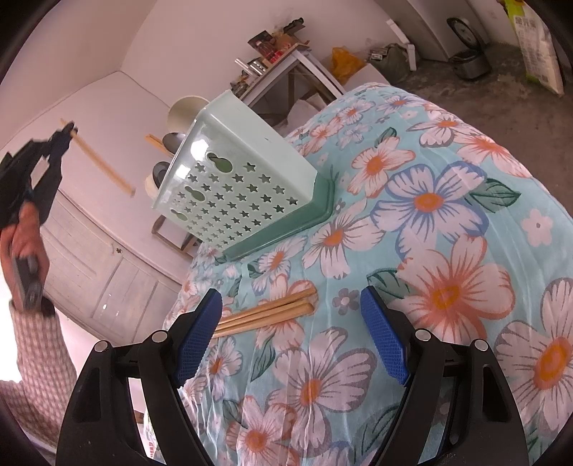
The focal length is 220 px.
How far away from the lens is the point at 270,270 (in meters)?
0.20

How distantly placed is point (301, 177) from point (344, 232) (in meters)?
0.07

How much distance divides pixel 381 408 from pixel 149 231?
1.99 metres

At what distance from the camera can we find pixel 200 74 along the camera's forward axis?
1791 mm

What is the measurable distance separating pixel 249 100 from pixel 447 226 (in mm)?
1150

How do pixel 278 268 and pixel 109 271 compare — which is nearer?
pixel 278 268

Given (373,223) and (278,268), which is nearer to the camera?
(373,223)

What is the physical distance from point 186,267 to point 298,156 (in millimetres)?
1823

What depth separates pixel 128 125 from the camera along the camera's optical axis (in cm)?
164.2

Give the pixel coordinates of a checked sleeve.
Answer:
(39,358)

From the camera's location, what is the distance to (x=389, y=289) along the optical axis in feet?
0.34

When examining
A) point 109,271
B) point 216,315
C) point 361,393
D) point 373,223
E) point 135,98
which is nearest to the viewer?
point 361,393

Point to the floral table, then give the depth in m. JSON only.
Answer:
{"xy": [447, 229], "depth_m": 0.092}

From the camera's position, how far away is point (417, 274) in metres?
0.10

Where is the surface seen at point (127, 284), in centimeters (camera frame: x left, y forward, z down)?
(138.0, 142.6, 40.9)

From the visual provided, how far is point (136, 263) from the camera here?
1.55 meters

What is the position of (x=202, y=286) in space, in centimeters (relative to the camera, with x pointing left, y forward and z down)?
(13.6, 30.6, 7.6)

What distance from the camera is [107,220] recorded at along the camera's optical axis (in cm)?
134.8

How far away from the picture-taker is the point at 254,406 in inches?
4.50
